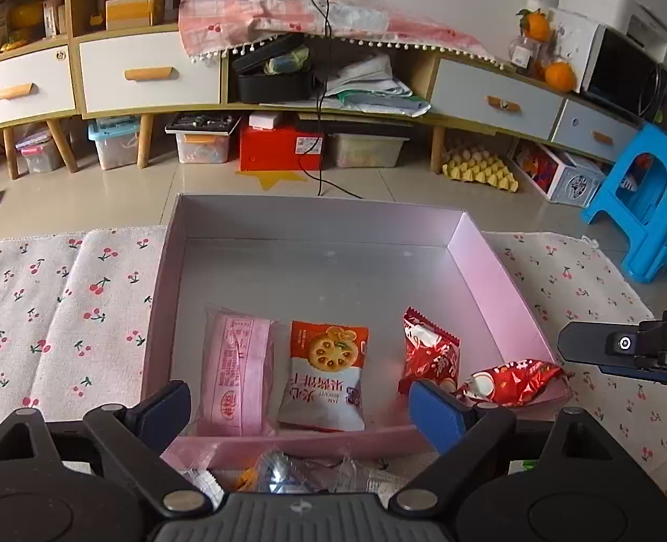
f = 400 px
Query: Distance of the cherry-print cloth seen at (11, 315) from the lens?
Result: 0.226 metres
Query: Can you see the shallow pink box? Write 1 for yes and 0 for no.
Result: 1
Query: Pixel (34, 526) or pixel (221, 174): which one is nearer the camera?
Result: pixel (34, 526)
Query: distance from pixel (336, 148) to pixel (128, 203)?
Result: 0.588 metres
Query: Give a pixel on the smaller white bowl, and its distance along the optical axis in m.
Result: can't see any smaller white bowl
Query: Is pixel (220, 306) more remote from the camera than the orange-and-white biscuit packet? Write 1 for yes and 0 for no.
Result: 1
Query: Locate a red packet with one point.
Result: (430, 352)
